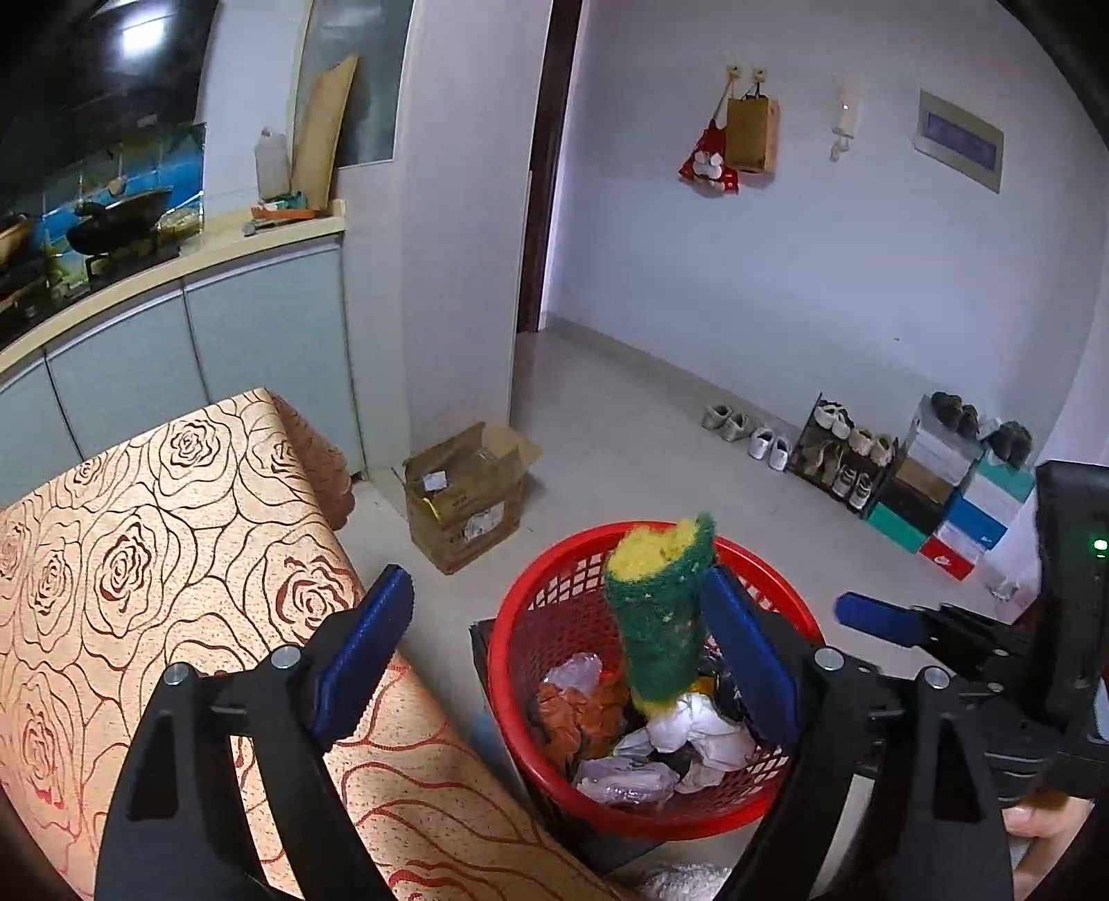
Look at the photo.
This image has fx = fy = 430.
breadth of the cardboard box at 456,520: 0.378 meters
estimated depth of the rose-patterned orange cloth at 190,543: 0.204 meters
